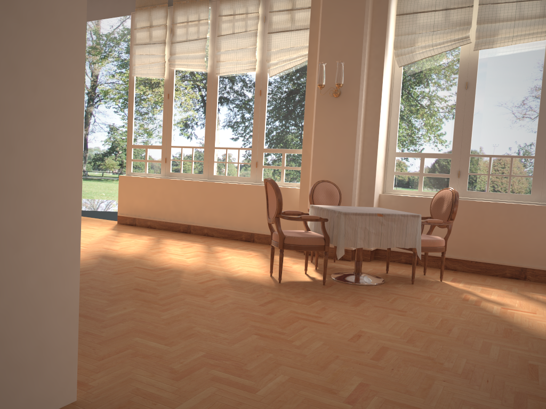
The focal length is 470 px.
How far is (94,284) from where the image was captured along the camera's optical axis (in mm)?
3792

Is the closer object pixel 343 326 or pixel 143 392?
pixel 143 392

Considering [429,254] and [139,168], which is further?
[139,168]

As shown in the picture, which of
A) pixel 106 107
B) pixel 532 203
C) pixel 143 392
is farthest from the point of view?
pixel 106 107

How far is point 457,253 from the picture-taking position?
528 centimetres

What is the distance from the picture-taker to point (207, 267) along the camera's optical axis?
4.71m

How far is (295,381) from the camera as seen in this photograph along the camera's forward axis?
2.22 m

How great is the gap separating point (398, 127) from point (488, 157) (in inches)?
42.3

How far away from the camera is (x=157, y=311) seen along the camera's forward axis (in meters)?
3.18

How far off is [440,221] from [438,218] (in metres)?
0.32

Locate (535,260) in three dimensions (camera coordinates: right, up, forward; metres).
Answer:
(2.73, -0.52, 4.92)

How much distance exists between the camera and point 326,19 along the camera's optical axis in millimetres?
5546

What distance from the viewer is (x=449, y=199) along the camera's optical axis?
467 centimetres

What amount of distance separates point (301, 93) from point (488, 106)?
7.57ft

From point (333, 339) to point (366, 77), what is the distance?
11.7 ft

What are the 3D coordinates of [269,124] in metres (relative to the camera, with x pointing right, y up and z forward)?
(-0.06, 1.18, 6.55)

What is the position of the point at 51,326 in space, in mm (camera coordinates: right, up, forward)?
(-839, -443, 1796)

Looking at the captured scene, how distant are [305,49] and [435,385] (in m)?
4.89

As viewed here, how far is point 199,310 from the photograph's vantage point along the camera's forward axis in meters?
3.27

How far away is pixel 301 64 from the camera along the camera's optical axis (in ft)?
20.6

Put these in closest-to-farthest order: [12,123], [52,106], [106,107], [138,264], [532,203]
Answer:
1. [12,123]
2. [52,106]
3. [138,264]
4. [532,203]
5. [106,107]

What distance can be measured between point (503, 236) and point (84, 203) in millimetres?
11246
